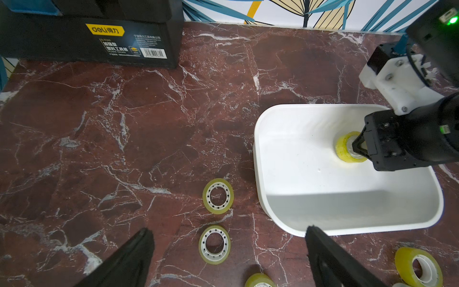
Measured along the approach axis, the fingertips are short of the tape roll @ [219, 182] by 129 mm.
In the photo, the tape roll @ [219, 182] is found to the left of the gripper.
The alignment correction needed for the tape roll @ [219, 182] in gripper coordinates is 15 mm to the left and 72 mm down.
